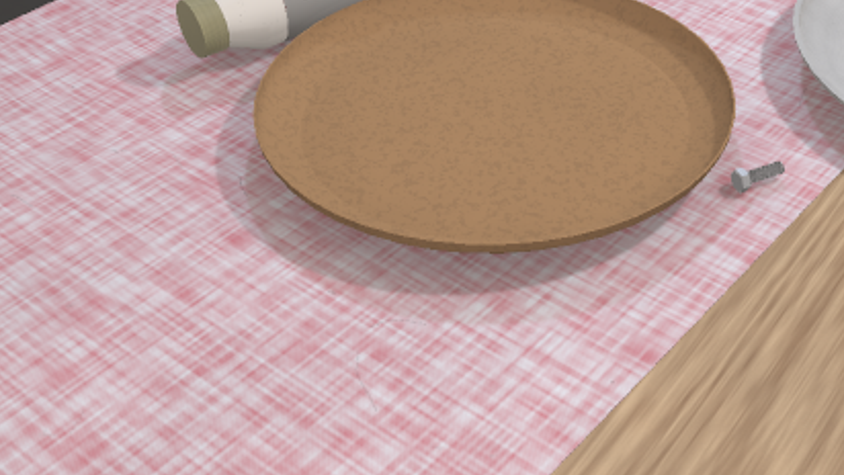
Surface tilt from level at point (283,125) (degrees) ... 23 deg
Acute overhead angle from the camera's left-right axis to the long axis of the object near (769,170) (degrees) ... 23 deg
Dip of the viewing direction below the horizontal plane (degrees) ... 40 deg
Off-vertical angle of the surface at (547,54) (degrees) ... 90 deg
